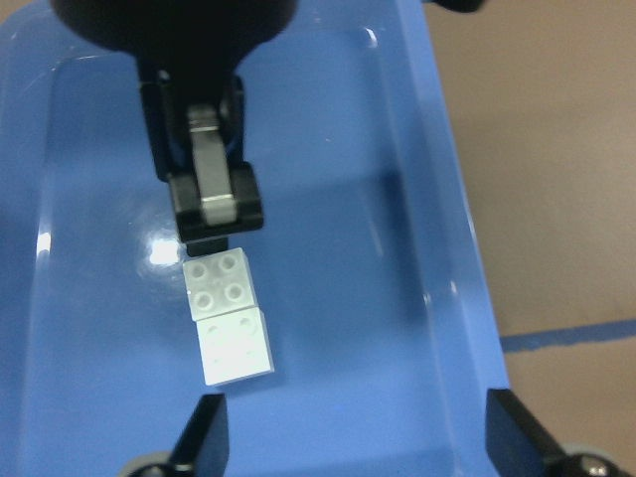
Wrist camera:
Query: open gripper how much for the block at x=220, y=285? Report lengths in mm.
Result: About 32 mm
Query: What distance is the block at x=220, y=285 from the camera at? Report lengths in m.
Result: About 0.232 m
